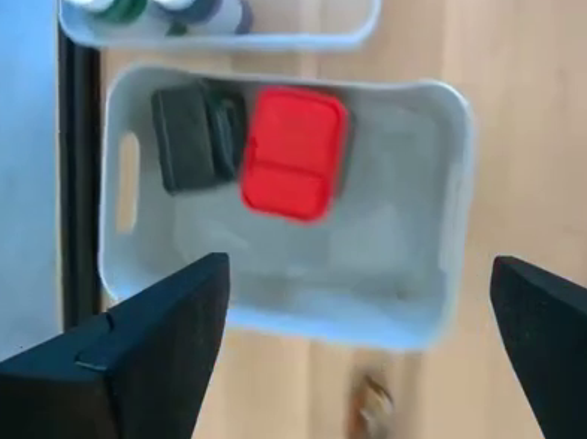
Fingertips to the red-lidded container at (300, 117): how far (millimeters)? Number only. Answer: 146
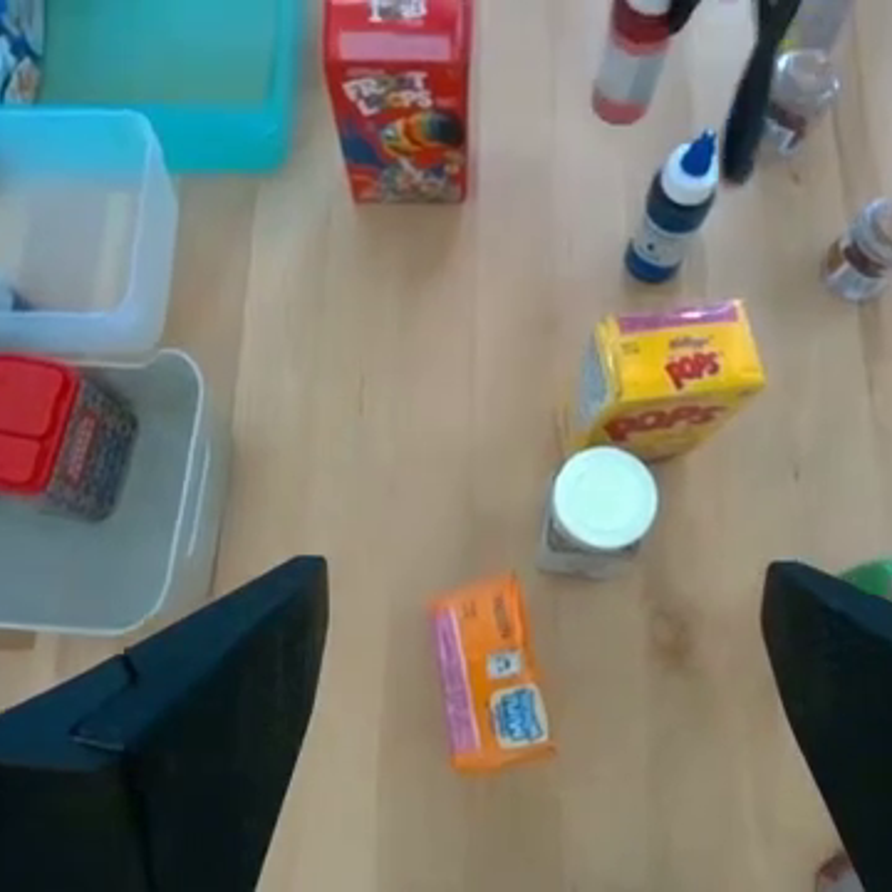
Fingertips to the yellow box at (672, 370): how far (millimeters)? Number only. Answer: 252
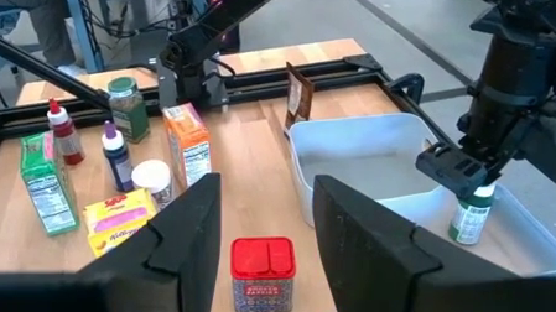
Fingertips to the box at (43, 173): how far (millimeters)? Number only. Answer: 442
